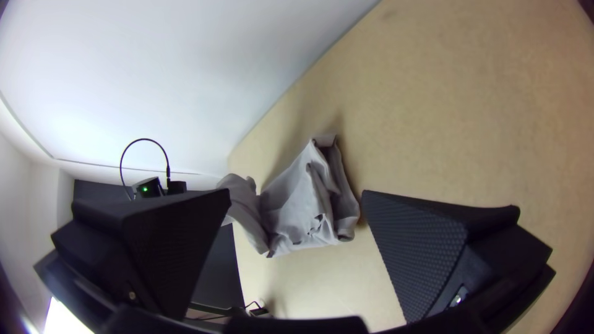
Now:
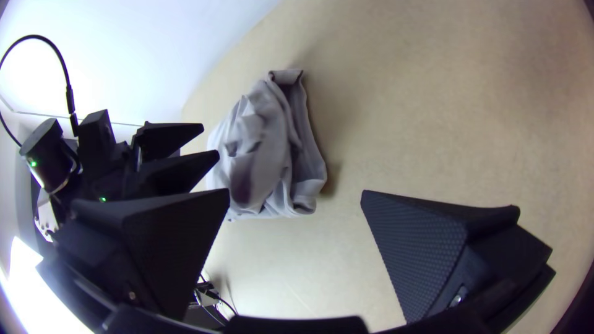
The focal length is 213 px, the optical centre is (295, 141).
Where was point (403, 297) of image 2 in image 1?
on the gripper
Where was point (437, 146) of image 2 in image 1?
[432, 186]
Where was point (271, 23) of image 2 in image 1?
[303, 89]
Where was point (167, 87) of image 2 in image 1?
[212, 141]
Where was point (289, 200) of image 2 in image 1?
[334, 232]
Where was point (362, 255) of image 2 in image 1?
hidden
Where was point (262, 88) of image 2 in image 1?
[306, 153]
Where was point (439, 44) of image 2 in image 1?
[430, 109]
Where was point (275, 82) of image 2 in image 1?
[316, 146]
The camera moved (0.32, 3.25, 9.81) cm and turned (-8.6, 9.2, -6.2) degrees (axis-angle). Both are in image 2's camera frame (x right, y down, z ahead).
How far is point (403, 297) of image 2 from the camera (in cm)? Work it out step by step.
In image 1: it moves with the camera, so can't triangulate
Depth by eye ≈ 6.1 cm
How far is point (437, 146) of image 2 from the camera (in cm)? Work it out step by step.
In image 1: (432, 186)
Lens distortion: too large to triangulate
Depth by eye ≈ 15.8 cm
